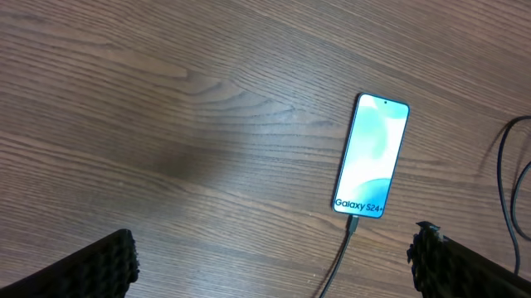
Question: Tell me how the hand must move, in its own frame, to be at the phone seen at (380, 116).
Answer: 0.145 m right, then 0.040 m down, then 0.254 m forward

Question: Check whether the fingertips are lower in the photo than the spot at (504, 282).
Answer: nope

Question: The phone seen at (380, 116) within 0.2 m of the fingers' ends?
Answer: nope

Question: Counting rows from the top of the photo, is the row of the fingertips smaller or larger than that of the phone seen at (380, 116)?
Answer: larger

